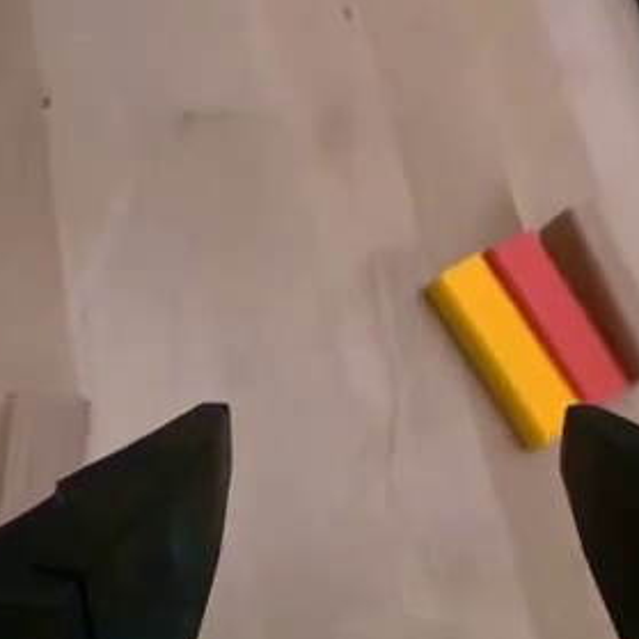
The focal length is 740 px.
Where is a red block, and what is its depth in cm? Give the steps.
Position in the image: (555, 317)
Edge pixels: (508, 241), (608, 400)
Apparent span = sqrt((608 - 508)**2 + (400 - 241)**2) = 188 px
True span ~ 7.2 cm
Depth = focal length * true span / apparent span = 740 * 7.2 / 188 = 28.3 cm
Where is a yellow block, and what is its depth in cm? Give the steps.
Position in the image: (479, 312)
Edge pixels: (479, 369), (532, 334)
Apparent span = sqrt((532 - 479)**2 + (369 - 334)**2) = 64 px
True span ~ 2.5 cm
Depth = focal length * true span / apparent span = 740 * 2.5 / 64 = 28.9 cm
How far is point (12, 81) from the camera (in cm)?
27.1
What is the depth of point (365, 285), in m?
0.28
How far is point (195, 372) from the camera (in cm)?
25.6
